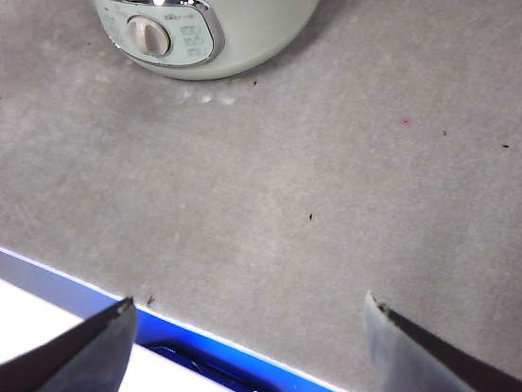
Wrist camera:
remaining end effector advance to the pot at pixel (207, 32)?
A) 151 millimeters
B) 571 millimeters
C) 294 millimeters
C)
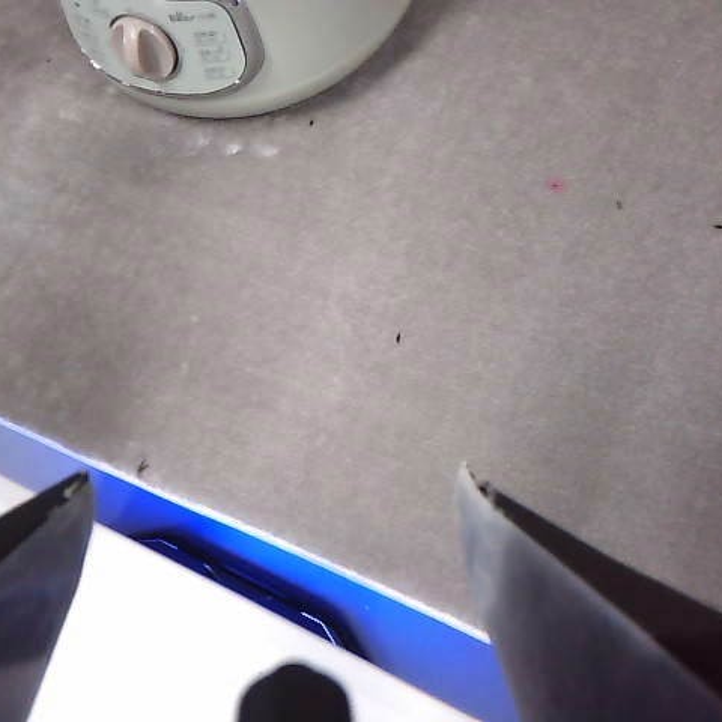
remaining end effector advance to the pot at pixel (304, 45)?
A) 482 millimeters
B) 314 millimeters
B)
